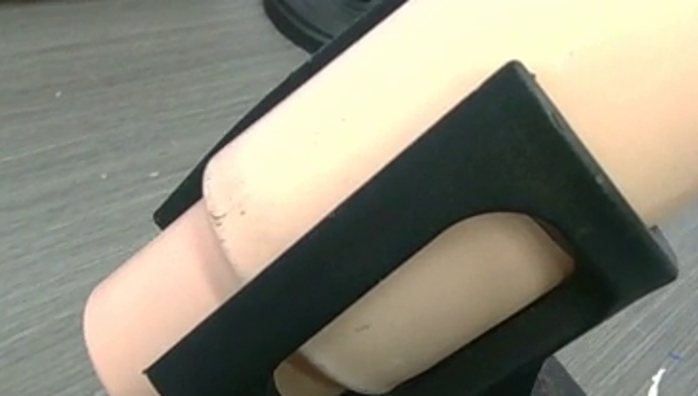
true distance the spot at 521,236 to the spot at 43,222 = 11.9 inches
the spot at 542,330 distance from lens = 3.2 inches
depth to the spot at 161,127 = 16.3 inches
